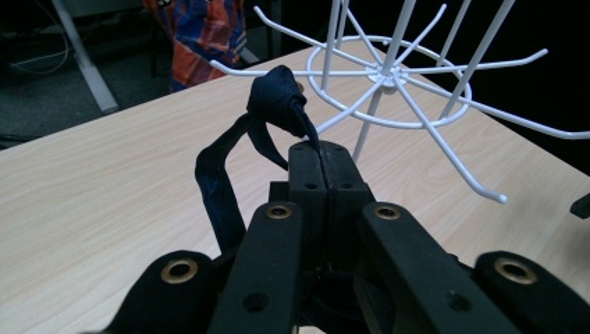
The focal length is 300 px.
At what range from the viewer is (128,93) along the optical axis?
4.720ft

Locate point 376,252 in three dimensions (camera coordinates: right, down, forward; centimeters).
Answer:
(1.9, 2.0, 6.9)

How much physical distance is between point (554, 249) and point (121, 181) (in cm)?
52.5

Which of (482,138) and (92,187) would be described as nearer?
(92,187)

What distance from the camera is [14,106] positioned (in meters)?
1.338

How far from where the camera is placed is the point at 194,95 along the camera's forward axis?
0.475 metres

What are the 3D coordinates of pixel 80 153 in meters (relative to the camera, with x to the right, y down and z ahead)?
(-0.271, -0.017, 0.377)

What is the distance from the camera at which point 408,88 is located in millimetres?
547

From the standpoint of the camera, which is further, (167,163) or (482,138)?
(482,138)

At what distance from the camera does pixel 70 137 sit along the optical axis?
0.393 meters

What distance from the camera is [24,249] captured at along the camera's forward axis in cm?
29.5

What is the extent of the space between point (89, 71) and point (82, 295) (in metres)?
1.590

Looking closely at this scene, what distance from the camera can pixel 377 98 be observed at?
20.3cm

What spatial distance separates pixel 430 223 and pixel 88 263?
37.3cm

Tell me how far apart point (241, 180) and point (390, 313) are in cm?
32.1

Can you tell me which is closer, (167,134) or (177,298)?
(177,298)

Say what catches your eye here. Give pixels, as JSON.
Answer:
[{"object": "dark blue cloth band", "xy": [274, 103]}]

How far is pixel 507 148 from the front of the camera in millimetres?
469
